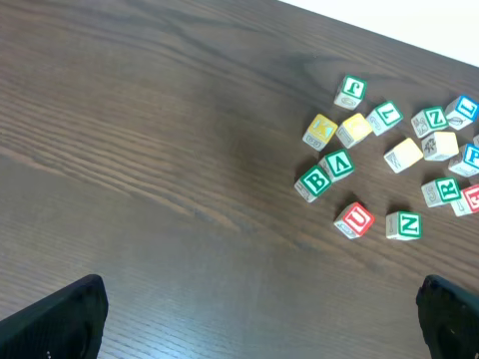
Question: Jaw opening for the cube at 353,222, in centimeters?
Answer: Around 4.0 cm, I'd say.

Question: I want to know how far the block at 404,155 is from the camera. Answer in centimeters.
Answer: Estimated at 40.9 cm.

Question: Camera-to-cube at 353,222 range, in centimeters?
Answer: Roughly 37.7 cm from the viewpoint.

